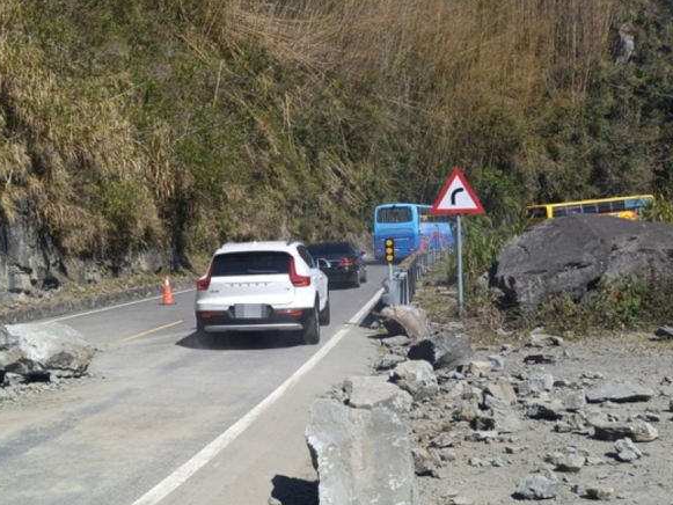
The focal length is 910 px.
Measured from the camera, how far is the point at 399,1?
49.6 metres

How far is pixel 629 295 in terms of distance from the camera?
14537mm

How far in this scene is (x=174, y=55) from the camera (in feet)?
122

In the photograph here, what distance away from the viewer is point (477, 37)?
169 feet

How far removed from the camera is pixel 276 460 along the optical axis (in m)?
7.51

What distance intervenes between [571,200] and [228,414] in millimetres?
42329

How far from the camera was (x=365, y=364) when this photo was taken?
12565 millimetres

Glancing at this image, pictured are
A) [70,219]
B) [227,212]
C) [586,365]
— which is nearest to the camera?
[586,365]

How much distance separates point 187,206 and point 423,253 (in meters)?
8.42

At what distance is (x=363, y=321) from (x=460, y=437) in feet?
32.7

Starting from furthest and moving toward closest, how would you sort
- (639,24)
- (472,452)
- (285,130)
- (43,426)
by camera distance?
(639,24), (285,130), (43,426), (472,452)

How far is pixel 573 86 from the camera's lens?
5233 centimetres

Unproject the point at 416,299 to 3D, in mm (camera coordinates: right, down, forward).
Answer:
(1776, 1044, 20359)

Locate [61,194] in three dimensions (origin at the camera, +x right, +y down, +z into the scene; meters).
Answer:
(-7.08, -1.51, 23.51)

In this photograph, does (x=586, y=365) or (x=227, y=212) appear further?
(x=227, y=212)

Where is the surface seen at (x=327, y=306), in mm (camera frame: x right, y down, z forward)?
(-175, 1014, 17195)

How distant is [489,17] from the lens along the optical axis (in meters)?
52.9

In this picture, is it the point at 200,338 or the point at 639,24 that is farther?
the point at 639,24

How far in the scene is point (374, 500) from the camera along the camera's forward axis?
216 inches

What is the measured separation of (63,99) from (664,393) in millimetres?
19008

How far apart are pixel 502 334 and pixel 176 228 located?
62.4 feet

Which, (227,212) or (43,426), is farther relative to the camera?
(227,212)

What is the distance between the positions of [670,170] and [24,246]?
120 ft
